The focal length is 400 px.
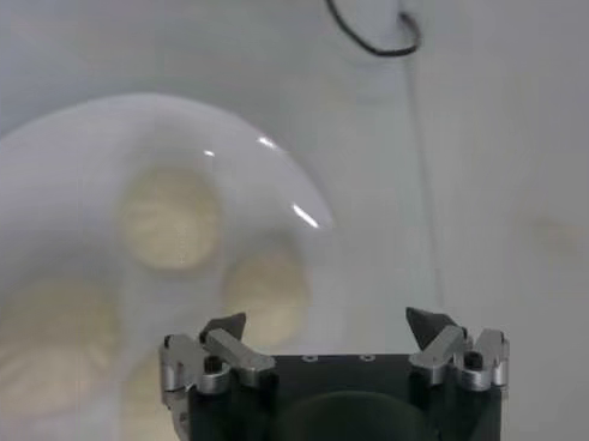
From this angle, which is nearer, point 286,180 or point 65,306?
point 65,306

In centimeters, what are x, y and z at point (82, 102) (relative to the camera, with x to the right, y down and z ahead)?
(-16.2, -9.0, 30.8)

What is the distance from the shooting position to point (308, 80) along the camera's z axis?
43.4 centimetres

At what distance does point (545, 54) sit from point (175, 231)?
0.41 metres

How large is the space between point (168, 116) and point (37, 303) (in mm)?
165

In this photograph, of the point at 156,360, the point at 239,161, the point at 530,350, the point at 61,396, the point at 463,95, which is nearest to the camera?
the point at 61,396

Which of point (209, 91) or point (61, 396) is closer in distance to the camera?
point (61, 396)

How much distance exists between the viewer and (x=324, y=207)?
39.0 cm

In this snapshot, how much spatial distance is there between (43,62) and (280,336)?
0.941 feet

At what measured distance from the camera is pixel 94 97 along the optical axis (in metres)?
0.31

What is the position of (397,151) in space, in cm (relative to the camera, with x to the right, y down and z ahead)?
(13.0, -8.6, 49.3)

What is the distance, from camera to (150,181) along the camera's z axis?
1.048 feet

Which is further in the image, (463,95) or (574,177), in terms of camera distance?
(463,95)

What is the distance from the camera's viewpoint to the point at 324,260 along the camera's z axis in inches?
15.34

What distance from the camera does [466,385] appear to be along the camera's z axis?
149 millimetres

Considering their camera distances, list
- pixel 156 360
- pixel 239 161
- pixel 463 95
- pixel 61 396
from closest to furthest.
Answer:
pixel 61 396, pixel 156 360, pixel 239 161, pixel 463 95

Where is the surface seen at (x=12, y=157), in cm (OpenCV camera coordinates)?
(-18.3, -4.1, 26.3)

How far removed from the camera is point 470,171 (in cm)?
47.4

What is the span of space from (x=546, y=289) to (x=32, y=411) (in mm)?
461

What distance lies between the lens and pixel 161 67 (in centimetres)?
34.7

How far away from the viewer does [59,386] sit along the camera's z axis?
0.873ft

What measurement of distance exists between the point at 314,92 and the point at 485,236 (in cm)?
26.0

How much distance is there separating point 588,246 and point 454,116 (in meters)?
0.22
